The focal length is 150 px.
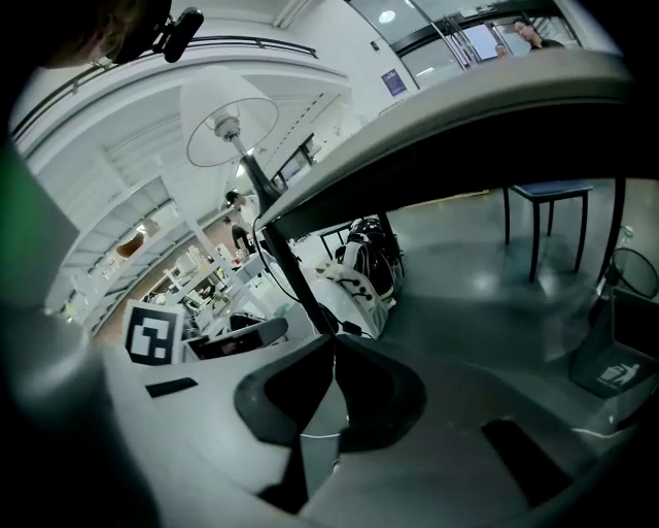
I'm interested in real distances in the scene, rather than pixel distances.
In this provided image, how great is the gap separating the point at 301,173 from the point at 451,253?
5004 mm

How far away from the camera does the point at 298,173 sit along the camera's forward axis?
471.5 centimetres

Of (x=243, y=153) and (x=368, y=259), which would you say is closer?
(x=243, y=153)

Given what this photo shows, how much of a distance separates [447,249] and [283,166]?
18.569 ft

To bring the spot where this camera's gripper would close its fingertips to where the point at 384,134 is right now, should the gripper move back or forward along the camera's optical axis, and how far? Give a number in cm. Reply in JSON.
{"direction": "back", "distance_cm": 5.2}

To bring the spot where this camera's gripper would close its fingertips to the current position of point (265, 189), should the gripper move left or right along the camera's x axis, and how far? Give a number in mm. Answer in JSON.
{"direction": "left", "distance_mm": 132}

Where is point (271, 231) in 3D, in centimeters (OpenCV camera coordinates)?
(-14.6, -7.2, 35.5)

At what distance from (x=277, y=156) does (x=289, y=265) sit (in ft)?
18.160

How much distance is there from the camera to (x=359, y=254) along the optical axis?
715 millimetres

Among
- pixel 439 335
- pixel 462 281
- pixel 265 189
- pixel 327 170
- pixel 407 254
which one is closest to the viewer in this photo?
pixel 327 170

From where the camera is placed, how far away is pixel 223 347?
0.132m

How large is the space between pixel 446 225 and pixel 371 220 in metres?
0.737

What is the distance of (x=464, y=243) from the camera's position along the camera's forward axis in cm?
90.0

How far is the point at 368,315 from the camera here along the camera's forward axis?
647 mm

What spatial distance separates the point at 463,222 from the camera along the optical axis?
3.533 feet

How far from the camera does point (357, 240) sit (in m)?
0.809

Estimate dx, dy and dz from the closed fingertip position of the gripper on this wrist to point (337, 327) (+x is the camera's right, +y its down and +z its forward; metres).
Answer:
(0.026, 0.217, 0.504)

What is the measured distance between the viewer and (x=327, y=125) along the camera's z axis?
2.810 m

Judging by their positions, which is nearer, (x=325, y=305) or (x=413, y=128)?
(x=413, y=128)

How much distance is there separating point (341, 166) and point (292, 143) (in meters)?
5.169

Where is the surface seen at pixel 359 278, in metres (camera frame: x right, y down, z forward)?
(0.120, 0.076, 0.673)

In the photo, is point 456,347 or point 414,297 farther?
point 414,297

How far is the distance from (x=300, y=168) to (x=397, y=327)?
5.249 m

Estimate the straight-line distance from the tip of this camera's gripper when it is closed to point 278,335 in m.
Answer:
0.113

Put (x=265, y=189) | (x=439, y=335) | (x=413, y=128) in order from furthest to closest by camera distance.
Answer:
(x=439, y=335) → (x=265, y=189) → (x=413, y=128)

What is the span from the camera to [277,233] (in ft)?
1.174

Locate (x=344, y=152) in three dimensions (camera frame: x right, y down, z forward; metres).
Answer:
(0.006, -0.056, 0.070)
